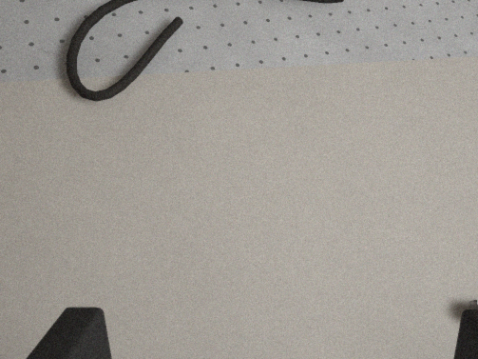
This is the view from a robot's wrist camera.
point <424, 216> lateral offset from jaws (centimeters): 9 to the right
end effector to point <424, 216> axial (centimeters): 17
